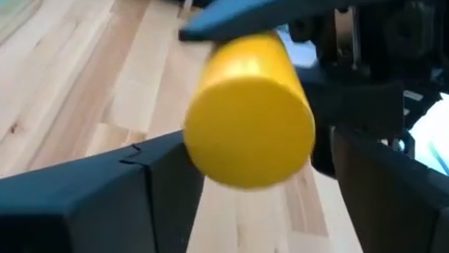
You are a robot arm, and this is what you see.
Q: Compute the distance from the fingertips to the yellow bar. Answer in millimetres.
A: approx 38 mm
